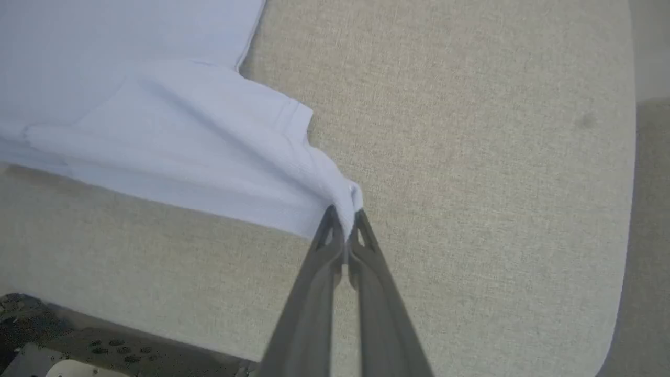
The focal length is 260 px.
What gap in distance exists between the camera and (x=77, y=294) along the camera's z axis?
7.49 inches

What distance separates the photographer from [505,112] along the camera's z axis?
204mm

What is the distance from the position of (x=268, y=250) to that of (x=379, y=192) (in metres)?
0.090

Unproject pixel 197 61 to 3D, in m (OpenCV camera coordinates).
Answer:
(-0.102, -0.093, 0.187)

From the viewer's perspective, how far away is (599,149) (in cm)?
20.9

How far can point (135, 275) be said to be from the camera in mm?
187

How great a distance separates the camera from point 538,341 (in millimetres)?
190

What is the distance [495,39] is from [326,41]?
141 mm

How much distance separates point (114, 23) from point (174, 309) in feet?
0.736

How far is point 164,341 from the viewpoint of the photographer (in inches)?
7.32

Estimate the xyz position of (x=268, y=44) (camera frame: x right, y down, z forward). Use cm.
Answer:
(-5.2, -11.1, 19.8)

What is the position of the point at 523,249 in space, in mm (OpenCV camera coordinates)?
(144, 48, 195)

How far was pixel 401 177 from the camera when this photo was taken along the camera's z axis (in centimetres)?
19.1

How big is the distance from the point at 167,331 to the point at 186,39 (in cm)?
22.0

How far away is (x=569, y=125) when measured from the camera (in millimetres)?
209

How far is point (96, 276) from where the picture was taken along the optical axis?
0.188m

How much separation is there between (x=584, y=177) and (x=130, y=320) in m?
0.377

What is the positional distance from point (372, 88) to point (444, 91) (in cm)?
5.6
